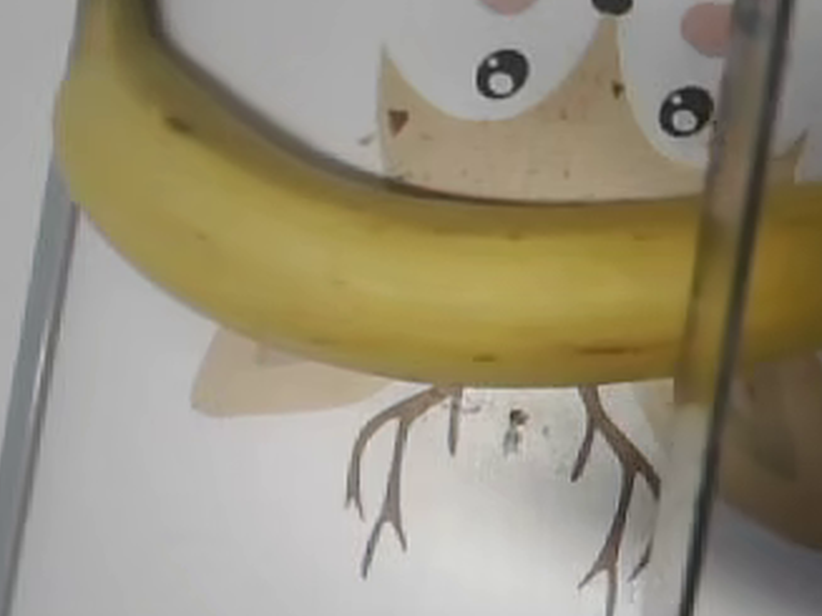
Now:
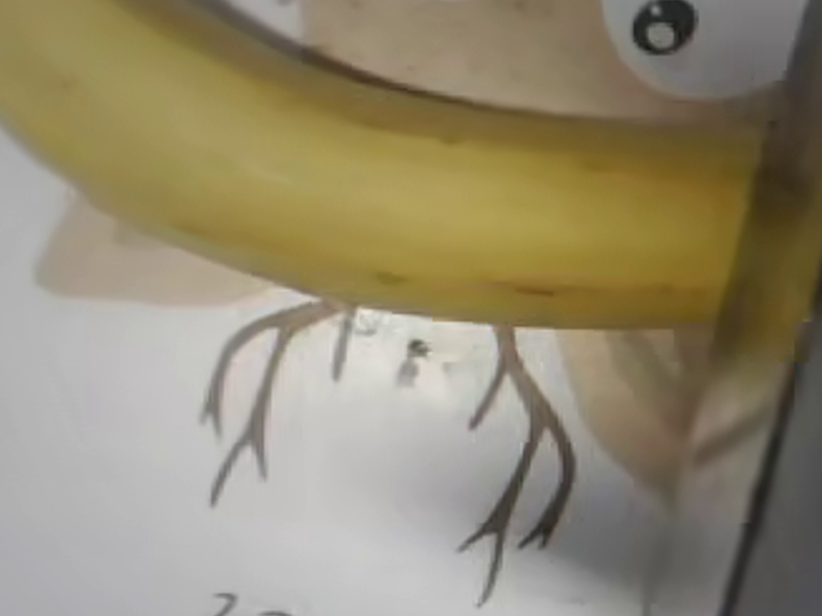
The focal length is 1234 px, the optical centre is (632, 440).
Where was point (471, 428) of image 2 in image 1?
[573, 481]
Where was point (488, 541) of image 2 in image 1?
[603, 577]
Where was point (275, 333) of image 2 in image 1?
[396, 422]
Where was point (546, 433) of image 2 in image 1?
[639, 477]
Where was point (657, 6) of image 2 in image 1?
[677, 96]
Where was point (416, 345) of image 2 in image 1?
[515, 415]
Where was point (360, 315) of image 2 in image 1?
[466, 396]
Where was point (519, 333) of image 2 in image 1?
[601, 392]
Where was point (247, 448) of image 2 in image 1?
[387, 524]
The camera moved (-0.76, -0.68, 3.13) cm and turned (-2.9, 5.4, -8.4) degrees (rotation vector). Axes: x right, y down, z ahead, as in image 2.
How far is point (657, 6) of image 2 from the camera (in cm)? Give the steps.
Same point in image 1: (677, 96)
Lens distortion: small
With the camera's turn undone = (677, 96) rotated by (2.9, -5.4, 8.4) degrees = (616, 30)
Shift in x = 616 - 657 = -41 px
Pixels from centre = 616 - 632 = -16 px
Depth = (focal length * move right - pixels from centre * move ahead) / shift = (1234 * (-0.76) - (-16) * 3.13) / (-41) = (-937.84 - (-50.08)) / (-41) = -887.76 / (-41) = 21.7 cm
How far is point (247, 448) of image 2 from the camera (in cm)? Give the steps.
Same point in image 1: (387, 524)
Lens distortion: small
With the camera's turn undone = (387, 524) rotated by (2.9, -5.4, 8.4) degrees = (259, 417)
Shift in y = 417 - 448 = -31 px
Pixels from centre = 417 - 440 = -23 px
Depth = (focal length * move down - pixels from centre * move ahead) / shift = (1234 * (-0.68) - (-23) * 3.13) / (-31) = (-839.12 - (-71.99)) / (-31) = -767.13 / (-31) = 24.7 cm
